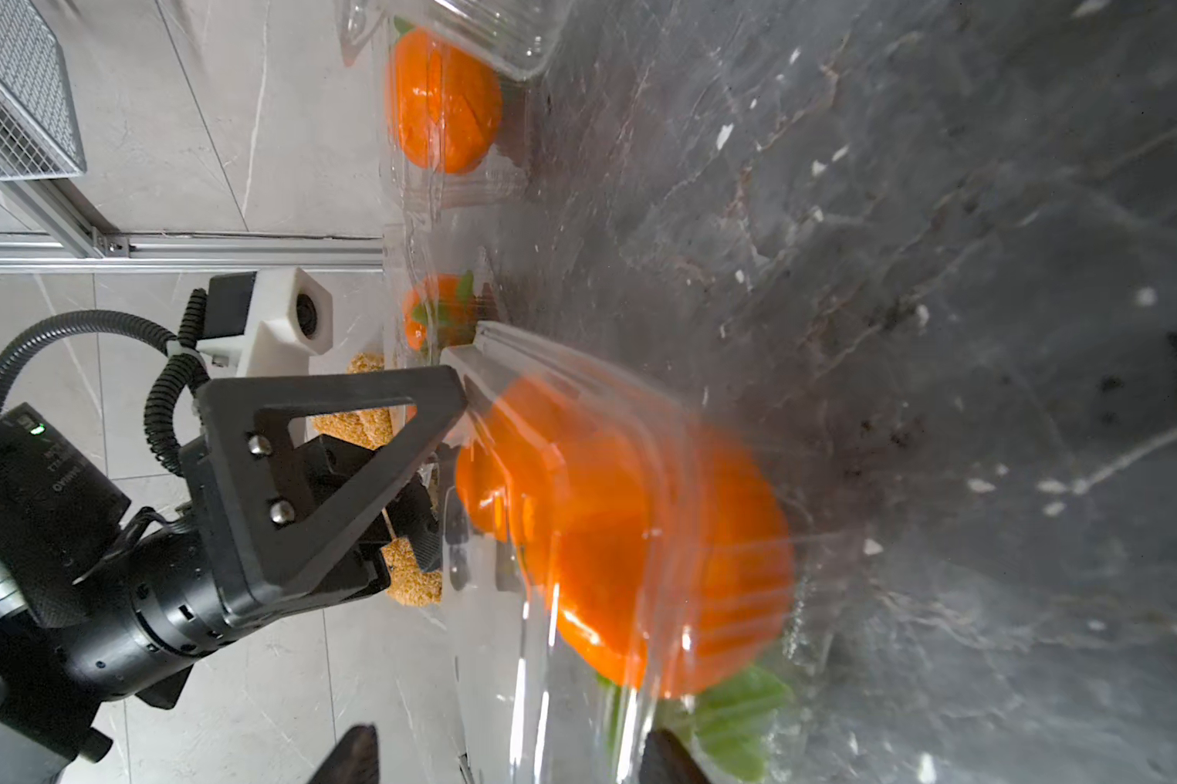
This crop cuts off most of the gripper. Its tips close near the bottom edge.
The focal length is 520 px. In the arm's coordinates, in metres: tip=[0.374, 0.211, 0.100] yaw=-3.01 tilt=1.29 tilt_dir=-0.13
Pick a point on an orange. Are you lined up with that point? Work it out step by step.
Orange: pixel (445, 113)
Going straight down, the gripper lands at: (883, 668)
Offset right in the picture ≈ -0.202 m
Offset up in the picture ≈ 0.169 m
Picture right, in the arm's axes = (cos(yaw), sin(yaw)) = (cos(-3.01), sin(-3.01)) = (-0.991, -0.131)
Picture up, in the arm's axes = (-sin(yaw), cos(yaw)) = (0.131, -0.991)
Move = offset right × picture right + offset up × picture up = -0.202 × (-0.991, -0.131) + 0.169 × (0.131, -0.991) = (0.222, -0.141) m
Target = tip + move = (0.374, 0.211) + (0.222, -0.141) = (0.596, 0.070) m
Distance to move = √(0.222² + (-0.141)²) = 0.263 m
Lined up (within 0.02 m)? 0.263 ≥ 0.02, so no
